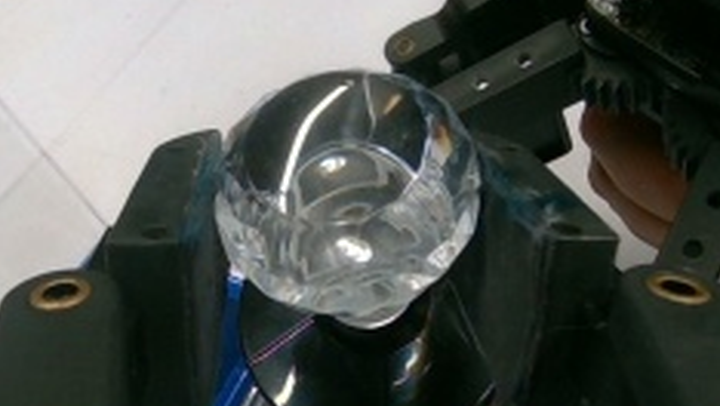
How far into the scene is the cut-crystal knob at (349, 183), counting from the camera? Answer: 9.4 centimetres
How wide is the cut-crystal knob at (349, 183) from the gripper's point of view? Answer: 3.6 centimetres
